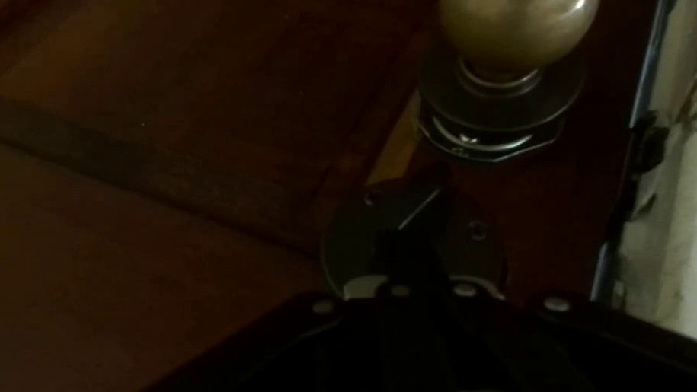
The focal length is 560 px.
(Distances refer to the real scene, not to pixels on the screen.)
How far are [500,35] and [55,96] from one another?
9.43 inches

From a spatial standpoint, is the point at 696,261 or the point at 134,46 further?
the point at 134,46

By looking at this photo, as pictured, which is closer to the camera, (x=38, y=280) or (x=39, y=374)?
(x=39, y=374)

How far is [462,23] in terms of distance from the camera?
196 mm

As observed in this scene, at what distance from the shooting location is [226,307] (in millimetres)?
195

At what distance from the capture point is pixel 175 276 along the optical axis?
204 millimetres

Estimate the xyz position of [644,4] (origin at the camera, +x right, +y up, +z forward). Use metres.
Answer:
(0.151, 0.098, 0.302)

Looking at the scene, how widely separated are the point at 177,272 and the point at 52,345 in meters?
0.05

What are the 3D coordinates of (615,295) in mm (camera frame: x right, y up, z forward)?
(93, -35, 204)

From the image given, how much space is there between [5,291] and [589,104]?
254mm

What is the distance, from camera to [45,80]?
31.0 cm

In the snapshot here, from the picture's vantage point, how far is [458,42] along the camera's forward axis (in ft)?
0.67

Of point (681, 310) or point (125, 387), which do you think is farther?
point (125, 387)

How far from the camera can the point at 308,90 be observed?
0.951ft

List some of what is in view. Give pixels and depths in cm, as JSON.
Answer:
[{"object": "lock", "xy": [394, 208], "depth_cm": 20.3}]

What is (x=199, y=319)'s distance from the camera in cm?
19.2

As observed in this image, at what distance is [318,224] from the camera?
0.23 meters

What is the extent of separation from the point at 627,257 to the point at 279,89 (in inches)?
6.95
